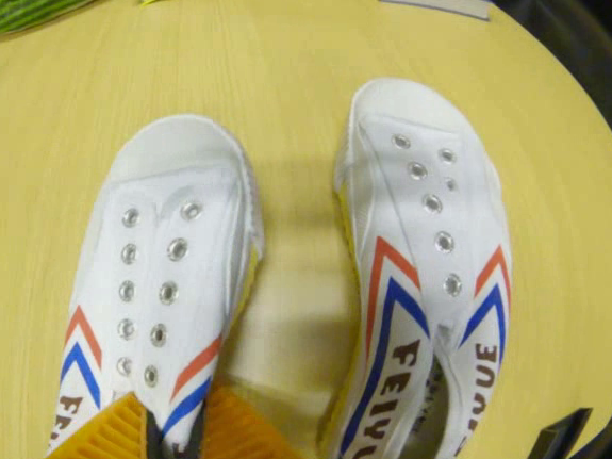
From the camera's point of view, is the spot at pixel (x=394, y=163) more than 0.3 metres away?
No.
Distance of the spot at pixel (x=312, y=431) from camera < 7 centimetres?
No.
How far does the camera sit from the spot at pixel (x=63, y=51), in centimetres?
25.8 centimetres.
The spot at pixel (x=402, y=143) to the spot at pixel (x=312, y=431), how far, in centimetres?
16.1 centimetres.
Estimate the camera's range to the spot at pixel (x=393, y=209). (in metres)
0.144 metres.
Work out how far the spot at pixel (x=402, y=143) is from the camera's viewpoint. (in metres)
0.161 metres.
